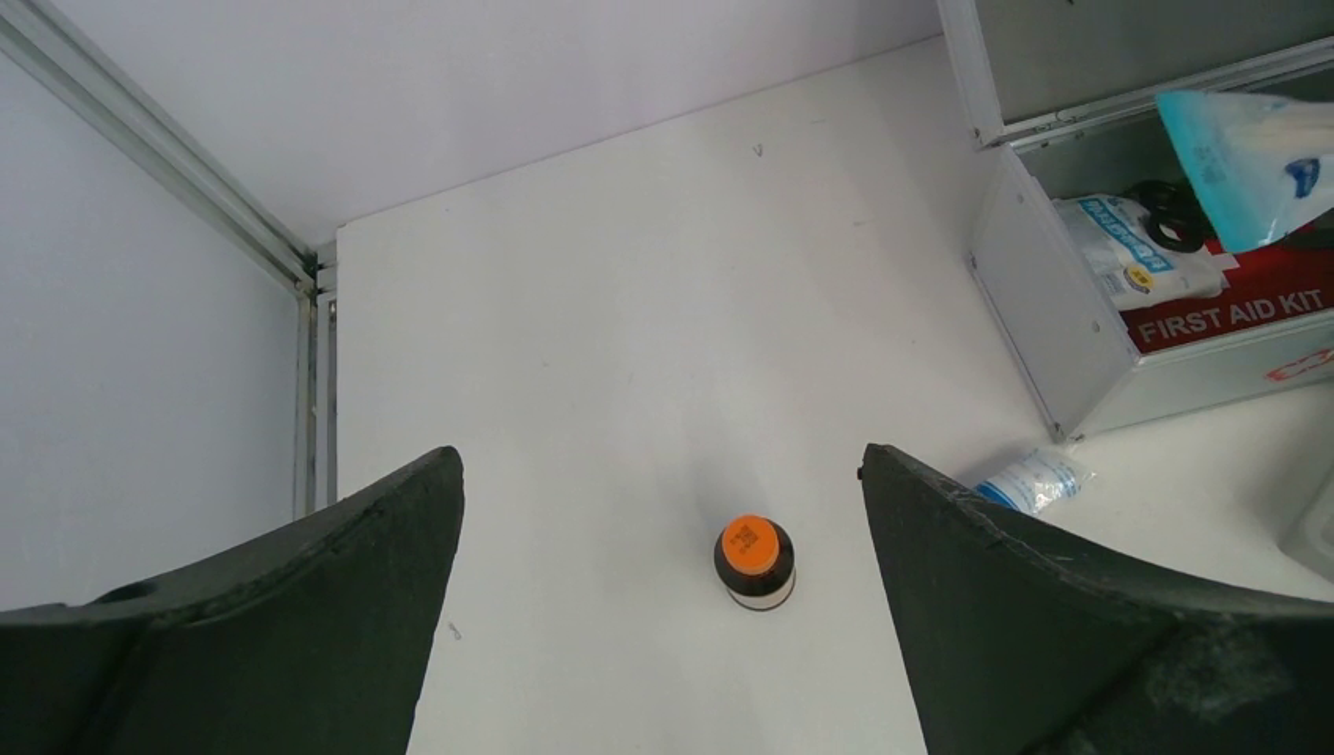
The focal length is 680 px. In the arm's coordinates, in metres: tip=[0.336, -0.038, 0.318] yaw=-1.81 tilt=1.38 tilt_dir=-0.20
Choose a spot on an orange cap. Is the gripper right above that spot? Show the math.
Orange cap: at (752, 562)
Spot straight below the gripper: (760, 645)
Offset right in the picture ≈ 0.004 m
Offset up in the picture ≈ 0.028 m
Picture right, in the arm's axes = (cos(yaw), sin(yaw)) = (cos(-1.81), sin(-1.81)) = (-0.237, -0.972)
Picture up, in the arm's axes = (-sin(yaw), cos(yaw)) = (0.972, -0.237)
Move = offset right × picture right + offset up × picture up = 0.004 × (-0.237, -0.972) + 0.028 × (0.972, -0.237) = (0.026, -0.011) m
Goal = tip + move = (0.336, -0.038) + (0.026, -0.011) = (0.362, -0.049) m
Length of the move = √(0.026² + (-0.011)²) = 0.028 m
Lined up (within 0.02 m)? 0.028 ≥ 0.02, so no
